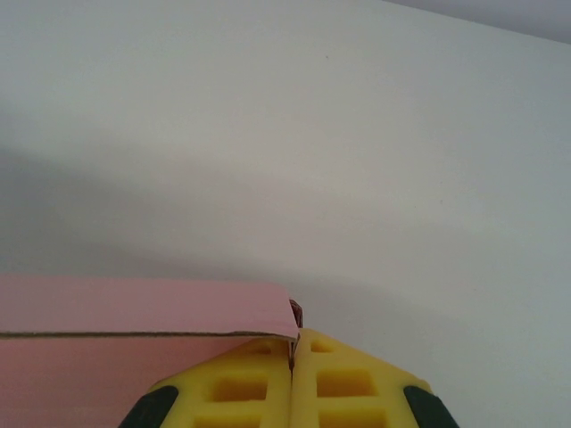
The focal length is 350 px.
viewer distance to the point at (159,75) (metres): 0.33
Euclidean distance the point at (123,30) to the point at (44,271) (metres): 0.29
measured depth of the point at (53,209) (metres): 0.23
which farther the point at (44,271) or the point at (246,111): point at (246,111)
